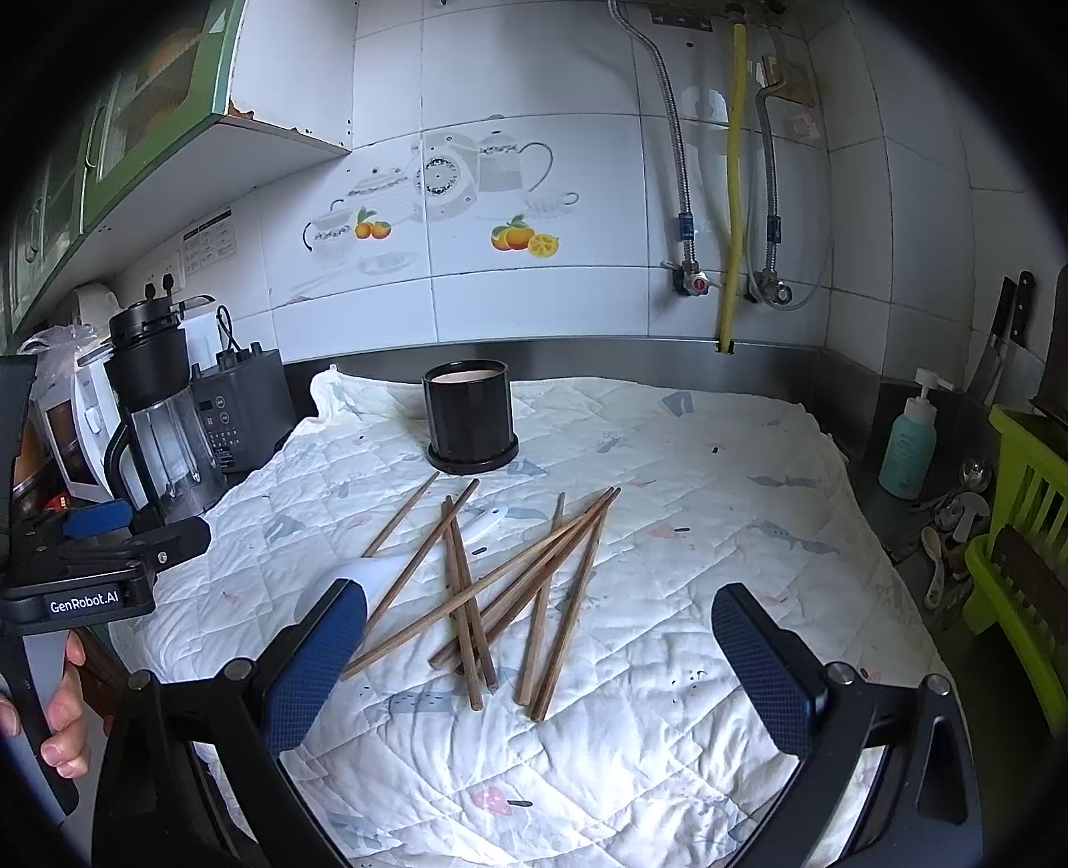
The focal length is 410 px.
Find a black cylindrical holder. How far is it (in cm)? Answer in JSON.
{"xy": [468, 396], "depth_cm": 42.8}
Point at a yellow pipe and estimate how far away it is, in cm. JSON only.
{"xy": [735, 251], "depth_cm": 48.4}
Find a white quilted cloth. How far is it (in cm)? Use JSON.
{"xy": [651, 760], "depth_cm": 17.5}
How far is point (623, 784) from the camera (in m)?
0.169
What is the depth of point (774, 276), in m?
0.476
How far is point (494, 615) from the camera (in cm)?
27.4
